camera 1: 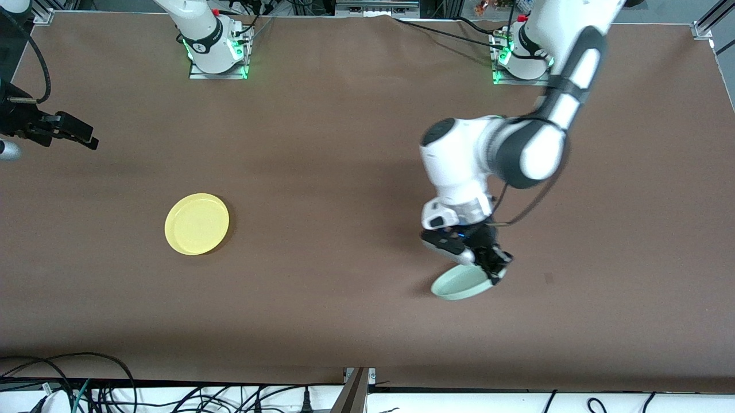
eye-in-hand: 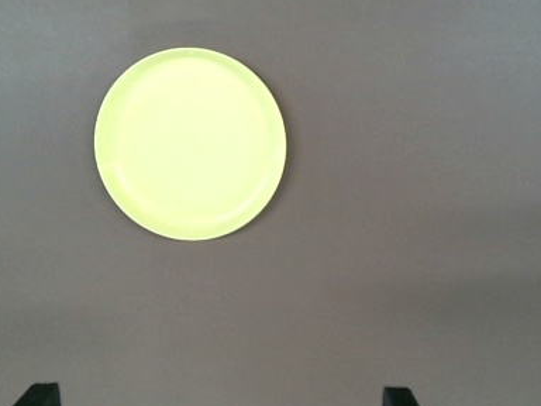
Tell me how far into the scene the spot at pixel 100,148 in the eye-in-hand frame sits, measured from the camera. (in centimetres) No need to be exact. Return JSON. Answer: {"value_cm": 53}
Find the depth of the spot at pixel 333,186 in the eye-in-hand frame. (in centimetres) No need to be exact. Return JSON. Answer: {"value_cm": 54}
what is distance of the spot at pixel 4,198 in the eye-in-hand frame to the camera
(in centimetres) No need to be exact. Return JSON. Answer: {"value_cm": 55}
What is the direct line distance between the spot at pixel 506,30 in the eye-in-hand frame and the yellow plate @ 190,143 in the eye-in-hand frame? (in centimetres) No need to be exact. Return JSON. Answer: {"value_cm": 32}
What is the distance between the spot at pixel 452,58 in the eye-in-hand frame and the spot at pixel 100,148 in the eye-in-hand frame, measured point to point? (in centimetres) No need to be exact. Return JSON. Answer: {"value_cm": 35}
